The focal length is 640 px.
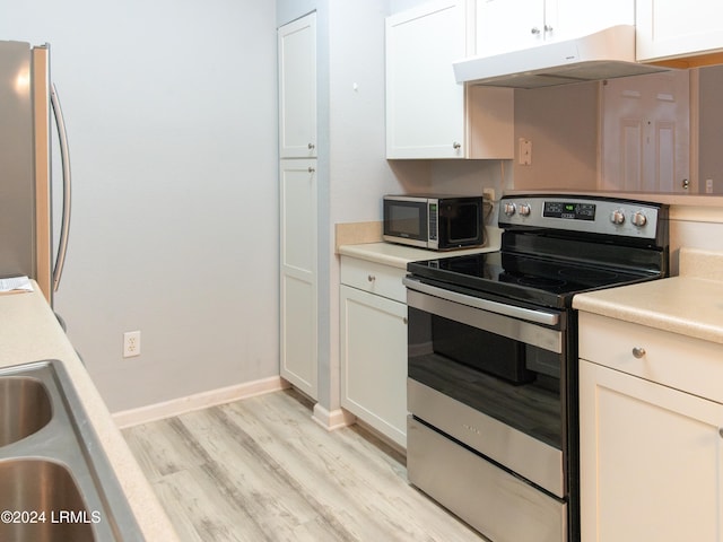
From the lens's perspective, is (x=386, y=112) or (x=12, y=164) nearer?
(x=12, y=164)

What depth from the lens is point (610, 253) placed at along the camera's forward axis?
221 centimetres

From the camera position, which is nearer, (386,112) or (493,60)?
(493,60)

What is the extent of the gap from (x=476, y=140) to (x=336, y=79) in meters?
0.73

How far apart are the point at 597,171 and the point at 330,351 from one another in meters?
1.46

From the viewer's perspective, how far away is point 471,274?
2.12 meters

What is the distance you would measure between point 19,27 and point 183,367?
168 centimetres

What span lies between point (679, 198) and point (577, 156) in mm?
800

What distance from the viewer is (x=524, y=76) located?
90.1 inches

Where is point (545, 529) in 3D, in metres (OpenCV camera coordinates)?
(0.54, 0.76, 1.88)

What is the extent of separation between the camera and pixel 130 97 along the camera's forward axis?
2912 mm

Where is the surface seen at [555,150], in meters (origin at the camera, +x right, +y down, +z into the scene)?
(0.85, -0.53, 2.82)

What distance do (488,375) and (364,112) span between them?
1.47m

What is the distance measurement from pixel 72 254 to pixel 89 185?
0.32 metres

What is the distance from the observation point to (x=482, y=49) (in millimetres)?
2418

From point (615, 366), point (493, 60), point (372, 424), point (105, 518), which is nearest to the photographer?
point (105, 518)

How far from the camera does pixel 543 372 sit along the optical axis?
1.84 m

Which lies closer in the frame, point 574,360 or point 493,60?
point 574,360

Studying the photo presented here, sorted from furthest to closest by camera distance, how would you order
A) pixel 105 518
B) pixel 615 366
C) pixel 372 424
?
1. pixel 372 424
2. pixel 615 366
3. pixel 105 518

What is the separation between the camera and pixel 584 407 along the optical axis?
5.83 ft

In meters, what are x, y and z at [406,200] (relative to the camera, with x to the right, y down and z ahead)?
(0.20, -0.32, 2.89)

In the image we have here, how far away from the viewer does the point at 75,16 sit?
275cm

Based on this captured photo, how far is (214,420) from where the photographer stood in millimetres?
3141
